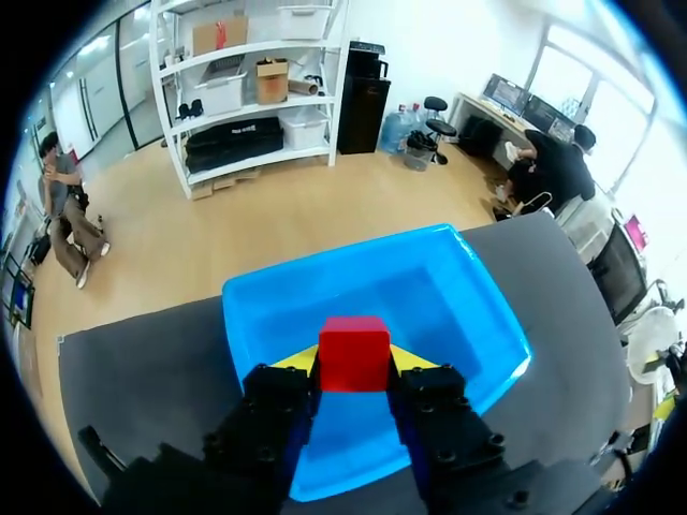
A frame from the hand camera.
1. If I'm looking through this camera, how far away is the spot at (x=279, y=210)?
4.2 ft
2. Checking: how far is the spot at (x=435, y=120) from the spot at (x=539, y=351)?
6.9 ft
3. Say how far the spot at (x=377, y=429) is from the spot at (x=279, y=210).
4.2 ft
